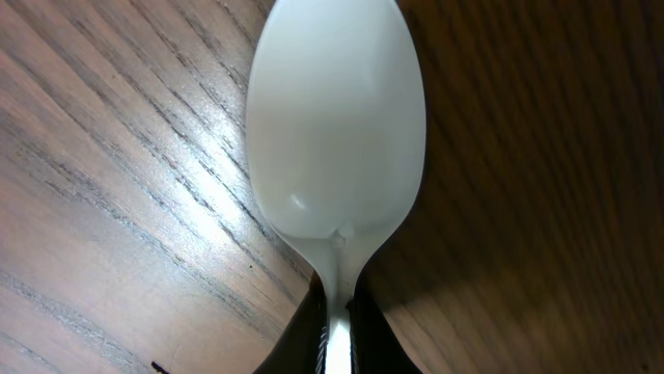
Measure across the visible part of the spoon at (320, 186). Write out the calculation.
Physical size ≈ 3.7 cm
Edge pixels: (252, 186), (418, 186)
Size in pixels = 418 - 252 = 166 px
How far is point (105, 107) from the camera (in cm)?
7.0
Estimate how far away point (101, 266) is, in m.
0.090
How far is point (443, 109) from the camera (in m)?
0.071
